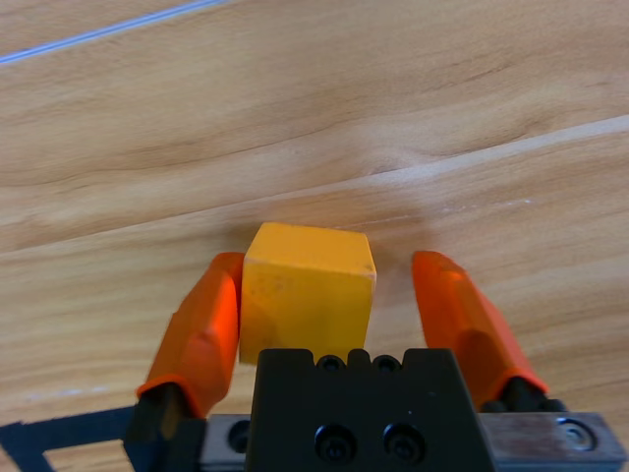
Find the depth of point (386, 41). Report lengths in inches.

About 4.9in from the camera.

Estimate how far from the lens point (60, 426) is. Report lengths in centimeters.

Looks like 19.5cm.

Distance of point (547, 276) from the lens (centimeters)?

Looks like 15.4cm.

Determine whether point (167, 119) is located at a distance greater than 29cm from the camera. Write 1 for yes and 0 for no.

0

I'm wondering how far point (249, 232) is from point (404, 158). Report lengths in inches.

Roughly 2.6in.

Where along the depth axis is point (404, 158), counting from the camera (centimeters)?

The camera is 13.9cm from point (404, 158).

